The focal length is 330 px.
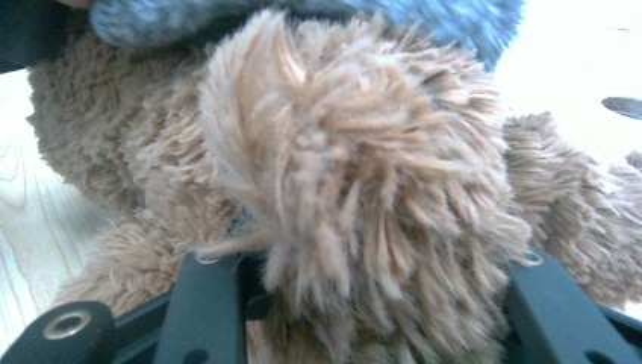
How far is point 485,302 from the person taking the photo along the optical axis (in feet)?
0.215

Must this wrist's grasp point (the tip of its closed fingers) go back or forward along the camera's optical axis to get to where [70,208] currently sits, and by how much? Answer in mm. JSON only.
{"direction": "forward", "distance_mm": 101}

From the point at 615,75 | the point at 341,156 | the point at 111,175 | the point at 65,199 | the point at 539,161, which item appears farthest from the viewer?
the point at 615,75

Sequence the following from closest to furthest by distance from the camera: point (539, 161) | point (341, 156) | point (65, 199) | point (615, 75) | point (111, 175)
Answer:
point (341, 156) → point (539, 161) → point (111, 175) → point (65, 199) → point (615, 75)

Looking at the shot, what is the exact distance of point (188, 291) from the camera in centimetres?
6.4

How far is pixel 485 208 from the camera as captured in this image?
64mm

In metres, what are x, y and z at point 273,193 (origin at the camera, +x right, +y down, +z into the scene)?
(-0.009, 0.002, 0.062)

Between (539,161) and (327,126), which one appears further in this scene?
(539,161)

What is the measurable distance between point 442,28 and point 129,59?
100mm

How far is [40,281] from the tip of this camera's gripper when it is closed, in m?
0.171

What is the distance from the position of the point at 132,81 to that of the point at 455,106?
10.2cm

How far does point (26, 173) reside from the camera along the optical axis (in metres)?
0.246

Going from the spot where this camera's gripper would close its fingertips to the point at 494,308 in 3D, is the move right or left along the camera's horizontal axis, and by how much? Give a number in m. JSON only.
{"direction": "right", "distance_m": 0.026}

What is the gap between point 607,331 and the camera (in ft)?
0.174

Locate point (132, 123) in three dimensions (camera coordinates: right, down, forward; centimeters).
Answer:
(-6.0, -1.9, 10.5)

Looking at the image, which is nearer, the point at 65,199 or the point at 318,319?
the point at 318,319

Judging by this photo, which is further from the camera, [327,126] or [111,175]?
[111,175]

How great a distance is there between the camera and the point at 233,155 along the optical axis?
2.62 inches

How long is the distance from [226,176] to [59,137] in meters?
0.105

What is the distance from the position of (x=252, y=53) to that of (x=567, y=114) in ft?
1.016

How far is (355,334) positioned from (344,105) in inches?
1.75

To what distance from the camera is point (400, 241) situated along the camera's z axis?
60mm

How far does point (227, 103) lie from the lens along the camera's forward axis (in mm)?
68

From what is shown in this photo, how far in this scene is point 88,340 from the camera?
54 mm

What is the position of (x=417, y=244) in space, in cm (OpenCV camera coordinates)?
(1.8, 1.2, 6.1)

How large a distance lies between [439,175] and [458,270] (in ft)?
0.063

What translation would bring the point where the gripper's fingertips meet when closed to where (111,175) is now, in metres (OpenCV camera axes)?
(-0.087, -0.009, 0.009)
